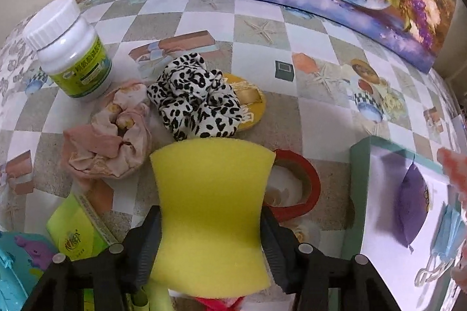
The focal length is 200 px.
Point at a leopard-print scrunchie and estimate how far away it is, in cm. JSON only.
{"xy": [193, 100], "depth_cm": 12.7}
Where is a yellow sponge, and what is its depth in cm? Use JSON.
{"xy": [212, 182], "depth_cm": 10.2}
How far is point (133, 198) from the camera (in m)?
0.148
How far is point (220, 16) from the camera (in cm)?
20.6
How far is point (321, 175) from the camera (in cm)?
15.3
